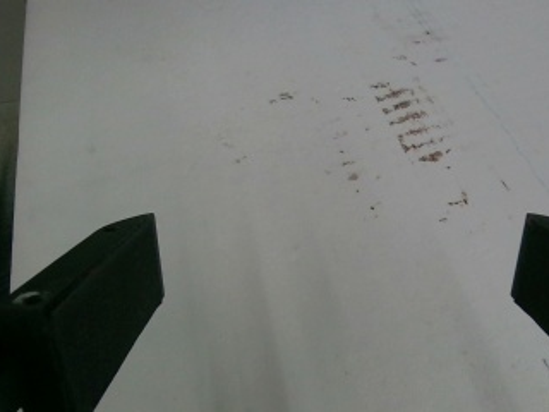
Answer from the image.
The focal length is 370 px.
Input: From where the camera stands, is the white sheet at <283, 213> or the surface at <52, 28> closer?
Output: the white sheet at <283, 213>
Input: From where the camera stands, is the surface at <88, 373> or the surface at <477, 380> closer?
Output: the surface at <88, 373>
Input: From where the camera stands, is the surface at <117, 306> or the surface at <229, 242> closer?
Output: the surface at <117, 306>
